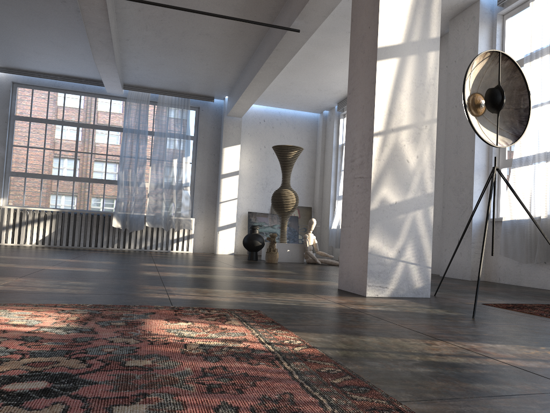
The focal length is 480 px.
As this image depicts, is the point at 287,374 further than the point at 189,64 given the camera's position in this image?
No

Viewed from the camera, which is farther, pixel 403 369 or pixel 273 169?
pixel 273 169

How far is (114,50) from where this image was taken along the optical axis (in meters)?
8.09

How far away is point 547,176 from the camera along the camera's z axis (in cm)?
555

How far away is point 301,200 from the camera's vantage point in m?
13.0

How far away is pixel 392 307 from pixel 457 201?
4200mm

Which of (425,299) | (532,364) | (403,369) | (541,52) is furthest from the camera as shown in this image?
(541,52)

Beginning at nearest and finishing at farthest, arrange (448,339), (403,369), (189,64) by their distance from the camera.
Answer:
(403,369) < (448,339) < (189,64)

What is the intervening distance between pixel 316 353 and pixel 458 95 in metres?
6.26

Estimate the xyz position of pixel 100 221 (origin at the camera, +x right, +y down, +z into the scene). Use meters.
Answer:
(-4.56, 0.11, 11.14)

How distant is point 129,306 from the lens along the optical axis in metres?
2.47

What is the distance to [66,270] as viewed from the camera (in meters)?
4.70

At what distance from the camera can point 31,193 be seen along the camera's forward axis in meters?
11.0

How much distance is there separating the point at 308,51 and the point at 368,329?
754 centimetres

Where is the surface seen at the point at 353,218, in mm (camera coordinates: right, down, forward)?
(499, 15, 4103)

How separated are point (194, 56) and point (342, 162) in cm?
426

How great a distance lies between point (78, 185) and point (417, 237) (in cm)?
967

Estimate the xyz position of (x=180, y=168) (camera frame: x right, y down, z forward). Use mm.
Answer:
(-2862, -1200, 11827)

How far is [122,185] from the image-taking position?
11.4 metres

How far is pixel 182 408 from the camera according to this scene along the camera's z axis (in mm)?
1082

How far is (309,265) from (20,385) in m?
7.18

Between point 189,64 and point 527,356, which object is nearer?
point 527,356

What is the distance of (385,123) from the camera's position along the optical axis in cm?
388
